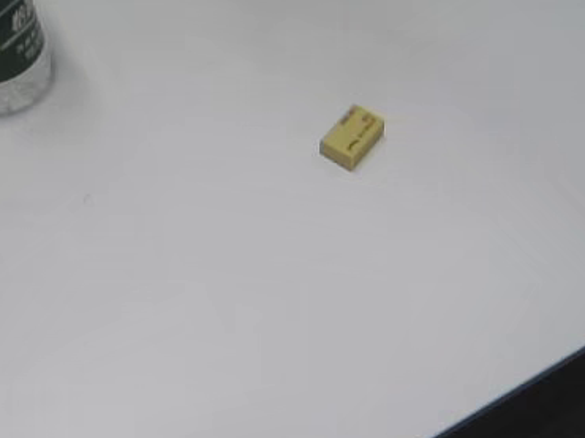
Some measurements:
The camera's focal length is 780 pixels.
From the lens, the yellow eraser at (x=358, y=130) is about 0.40 m away.
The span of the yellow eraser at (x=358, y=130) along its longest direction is 0.03 m.
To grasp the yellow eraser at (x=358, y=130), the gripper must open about 0.02 m.
